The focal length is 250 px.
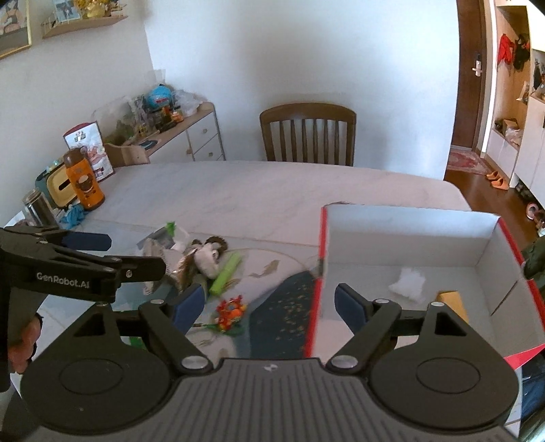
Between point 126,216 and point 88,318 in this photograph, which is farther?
point 126,216

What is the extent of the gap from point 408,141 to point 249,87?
87.1 centimetres

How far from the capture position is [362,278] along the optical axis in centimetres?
35.5

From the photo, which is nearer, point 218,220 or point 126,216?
point 218,220

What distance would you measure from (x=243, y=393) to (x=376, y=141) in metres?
1.36

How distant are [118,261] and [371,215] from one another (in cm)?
29.5

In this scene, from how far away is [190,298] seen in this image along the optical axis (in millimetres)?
105

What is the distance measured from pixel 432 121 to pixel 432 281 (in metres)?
1.09

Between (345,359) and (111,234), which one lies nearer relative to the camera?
(345,359)

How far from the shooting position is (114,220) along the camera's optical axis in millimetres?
574

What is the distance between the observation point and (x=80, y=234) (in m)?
0.21

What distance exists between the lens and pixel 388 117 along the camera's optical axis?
1086mm

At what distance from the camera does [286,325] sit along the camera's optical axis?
32.0cm

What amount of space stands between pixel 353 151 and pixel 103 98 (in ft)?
4.03

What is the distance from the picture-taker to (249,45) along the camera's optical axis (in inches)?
40.08

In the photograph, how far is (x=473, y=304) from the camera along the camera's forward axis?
0.28 meters

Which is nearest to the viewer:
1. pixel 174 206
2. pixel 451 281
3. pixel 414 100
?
pixel 451 281

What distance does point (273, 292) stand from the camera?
14.35 inches

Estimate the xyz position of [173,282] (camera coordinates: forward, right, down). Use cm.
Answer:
(37.4, -15.1, 8.8)

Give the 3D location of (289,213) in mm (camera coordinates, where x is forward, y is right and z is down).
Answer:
(504, 38, -27)

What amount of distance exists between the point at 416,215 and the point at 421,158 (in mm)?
1113

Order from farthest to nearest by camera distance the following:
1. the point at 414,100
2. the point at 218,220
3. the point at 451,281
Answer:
the point at 414,100, the point at 218,220, the point at 451,281

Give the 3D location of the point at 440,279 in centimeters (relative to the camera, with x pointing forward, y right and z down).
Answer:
(32.5, 26.4, 8.2)
